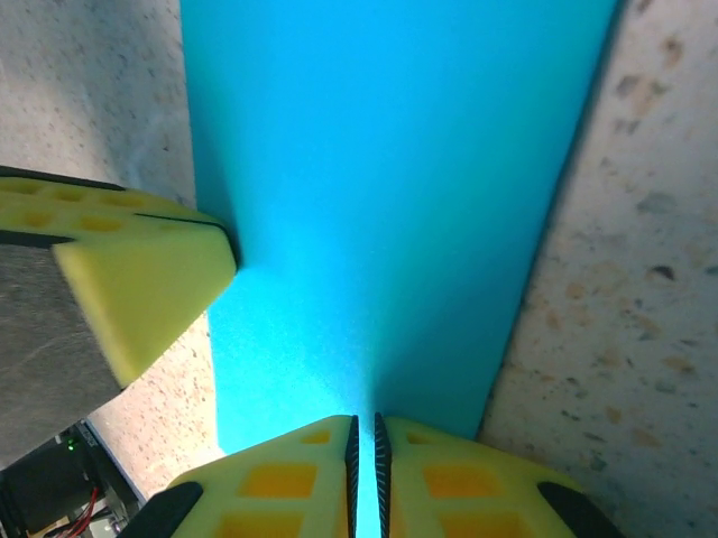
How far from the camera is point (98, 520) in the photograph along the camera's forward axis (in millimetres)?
403

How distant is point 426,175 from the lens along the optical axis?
6.8cm

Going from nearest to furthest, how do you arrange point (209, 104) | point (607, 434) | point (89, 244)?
point (607, 434) → point (89, 244) → point (209, 104)

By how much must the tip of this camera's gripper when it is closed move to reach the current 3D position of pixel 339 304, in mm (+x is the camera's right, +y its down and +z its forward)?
(-6, -28, 0)

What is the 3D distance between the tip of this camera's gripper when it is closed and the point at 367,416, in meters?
0.006

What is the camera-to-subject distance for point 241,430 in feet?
0.51

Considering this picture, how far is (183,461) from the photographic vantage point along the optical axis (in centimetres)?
22.3

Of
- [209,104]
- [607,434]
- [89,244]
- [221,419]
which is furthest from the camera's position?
[221,419]

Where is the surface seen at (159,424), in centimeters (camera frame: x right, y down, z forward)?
(-10.6, 8.0, 23.1)

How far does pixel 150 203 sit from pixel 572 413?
10.9cm

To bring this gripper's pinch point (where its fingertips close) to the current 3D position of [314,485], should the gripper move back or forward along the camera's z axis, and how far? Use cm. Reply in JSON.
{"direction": "back", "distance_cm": 3.1}

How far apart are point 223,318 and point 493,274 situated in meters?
0.09

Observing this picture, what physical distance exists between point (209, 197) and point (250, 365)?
0.05 meters

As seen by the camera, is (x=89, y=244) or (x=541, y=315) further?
(x=89, y=244)

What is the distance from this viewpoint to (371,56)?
0.225 ft

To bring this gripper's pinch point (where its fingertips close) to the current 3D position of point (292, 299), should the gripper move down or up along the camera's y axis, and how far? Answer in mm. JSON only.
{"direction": "up", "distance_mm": 28}

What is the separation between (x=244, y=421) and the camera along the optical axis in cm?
15.0

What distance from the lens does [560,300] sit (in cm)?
6.1

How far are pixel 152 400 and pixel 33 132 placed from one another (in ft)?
0.51

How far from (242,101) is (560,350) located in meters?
0.08

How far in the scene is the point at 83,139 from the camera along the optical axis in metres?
0.18

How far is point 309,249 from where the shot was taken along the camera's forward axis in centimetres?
9.5

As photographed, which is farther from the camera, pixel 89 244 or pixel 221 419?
pixel 221 419

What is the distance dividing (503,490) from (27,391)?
3.65 inches

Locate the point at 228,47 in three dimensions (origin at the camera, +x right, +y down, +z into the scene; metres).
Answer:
(-0.028, -0.049, 0.094)

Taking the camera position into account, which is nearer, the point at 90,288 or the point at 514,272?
the point at 514,272

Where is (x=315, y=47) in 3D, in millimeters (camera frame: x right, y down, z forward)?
(-8, -39, 76)
